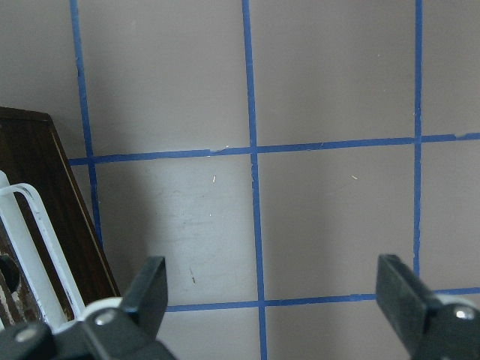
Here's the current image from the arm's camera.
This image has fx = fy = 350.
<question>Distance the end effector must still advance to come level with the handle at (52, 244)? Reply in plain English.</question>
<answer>Depth-wise, along the approach, the handle at (52, 244) lies in front of the fingers by 18.2 cm.</answer>
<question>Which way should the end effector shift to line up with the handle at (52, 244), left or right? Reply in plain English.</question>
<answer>With the gripper as reference, the handle at (52, 244) sits to the left.</answer>
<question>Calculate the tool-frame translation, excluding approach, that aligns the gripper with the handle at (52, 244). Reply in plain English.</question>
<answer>The alignment correction needed for the handle at (52, 244) in the tool frame is 21.2 cm to the left and 6.8 cm down.</answer>
